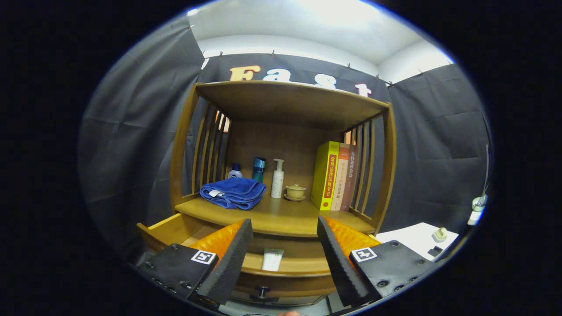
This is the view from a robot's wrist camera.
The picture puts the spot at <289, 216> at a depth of forty centimetres.
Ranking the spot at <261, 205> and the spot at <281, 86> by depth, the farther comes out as the spot at <261, 205>.
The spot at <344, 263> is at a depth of six centimetres.
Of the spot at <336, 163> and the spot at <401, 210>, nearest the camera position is the spot at <336, 163>.
